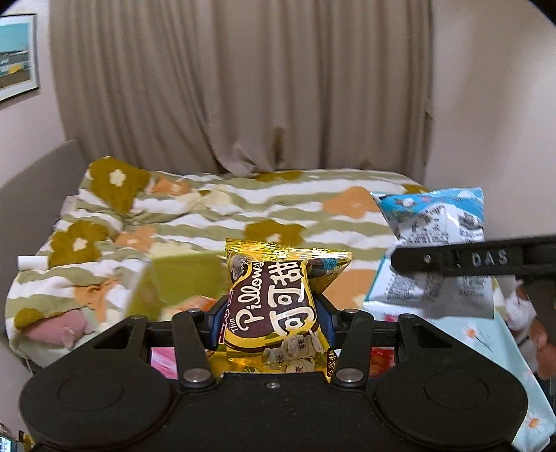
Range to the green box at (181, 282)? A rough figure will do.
approximately 40 centimeters
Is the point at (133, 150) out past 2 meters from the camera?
no
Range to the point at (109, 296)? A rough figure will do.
approximately 65 centimeters
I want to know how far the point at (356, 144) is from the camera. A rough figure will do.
approximately 134 centimeters
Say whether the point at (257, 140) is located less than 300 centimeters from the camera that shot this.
yes
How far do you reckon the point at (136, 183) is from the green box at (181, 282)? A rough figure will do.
approximately 85 centimeters
